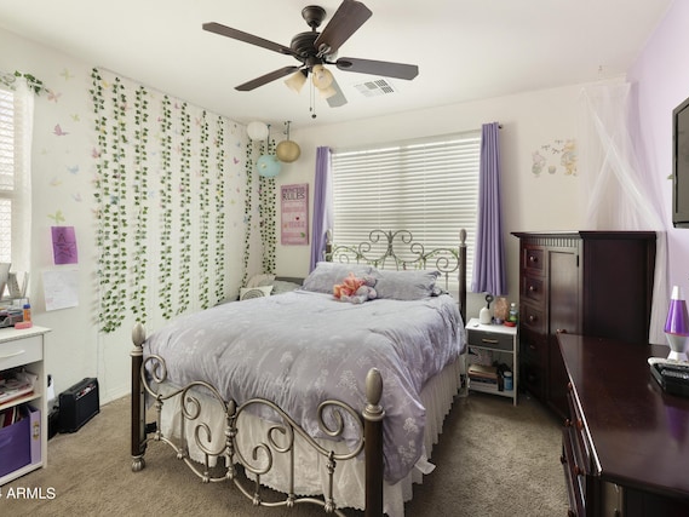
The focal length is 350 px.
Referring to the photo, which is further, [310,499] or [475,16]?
[475,16]

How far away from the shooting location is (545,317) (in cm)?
269

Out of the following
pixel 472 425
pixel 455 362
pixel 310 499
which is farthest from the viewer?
pixel 455 362

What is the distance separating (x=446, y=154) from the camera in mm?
3650

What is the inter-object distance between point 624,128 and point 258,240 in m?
3.91

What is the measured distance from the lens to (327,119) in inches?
163

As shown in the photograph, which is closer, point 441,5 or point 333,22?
point 333,22

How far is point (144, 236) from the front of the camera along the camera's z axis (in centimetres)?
334

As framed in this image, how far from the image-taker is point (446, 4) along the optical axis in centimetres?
207

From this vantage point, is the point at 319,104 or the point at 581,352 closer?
the point at 581,352

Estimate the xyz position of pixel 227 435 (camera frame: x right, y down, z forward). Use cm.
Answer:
(-57, 86, 174)

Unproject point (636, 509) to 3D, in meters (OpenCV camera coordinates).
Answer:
(0.72, 0.61, 0.84)

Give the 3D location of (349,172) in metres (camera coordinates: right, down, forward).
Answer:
(0.06, -1.02, 4.21)

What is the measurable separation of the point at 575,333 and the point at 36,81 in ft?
13.6

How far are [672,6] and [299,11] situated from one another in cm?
219

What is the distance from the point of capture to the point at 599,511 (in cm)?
103

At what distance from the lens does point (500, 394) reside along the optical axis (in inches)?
117

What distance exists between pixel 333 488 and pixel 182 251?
2856 millimetres

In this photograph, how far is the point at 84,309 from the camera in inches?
115

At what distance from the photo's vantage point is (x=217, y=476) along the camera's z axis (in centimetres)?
206

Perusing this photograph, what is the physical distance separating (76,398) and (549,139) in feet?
14.4

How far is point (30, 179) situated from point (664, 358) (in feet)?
12.8

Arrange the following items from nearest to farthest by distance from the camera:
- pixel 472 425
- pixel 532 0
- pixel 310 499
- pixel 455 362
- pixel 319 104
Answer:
1. pixel 310 499
2. pixel 532 0
3. pixel 472 425
4. pixel 455 362
5. pixel 319 104
